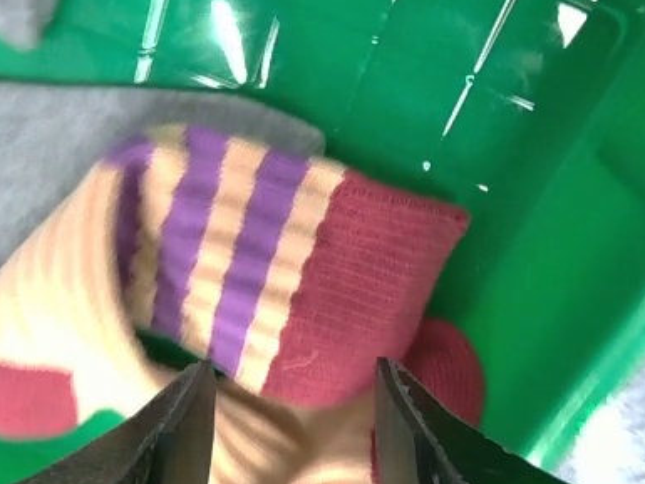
Between the spot at pixel (330, 397) and the spot at pixel (620, 203), the greater distance from the camera belongs to the spot at pixel (330, 397).
Measured from the camera, the spot at pixel (104, 89) is 7 inches away.
Measured from the camera, the spot at pixel (495, 144) is 7 inches away.
A straight line from the spot at pixel (417, 220) to the spot at pixel (54, 188) would be 4 inches long.
